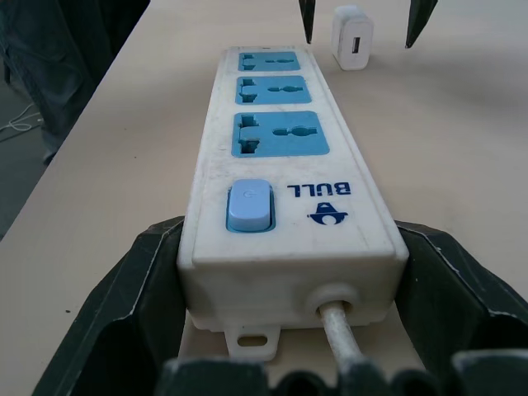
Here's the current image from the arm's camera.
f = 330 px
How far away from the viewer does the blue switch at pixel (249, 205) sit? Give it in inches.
~3.1 in
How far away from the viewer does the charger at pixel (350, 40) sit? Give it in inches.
~8.7 in
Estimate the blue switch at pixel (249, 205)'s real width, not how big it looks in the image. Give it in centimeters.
~1.1 cm
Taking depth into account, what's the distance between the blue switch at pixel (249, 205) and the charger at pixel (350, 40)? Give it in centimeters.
~19.1 cm
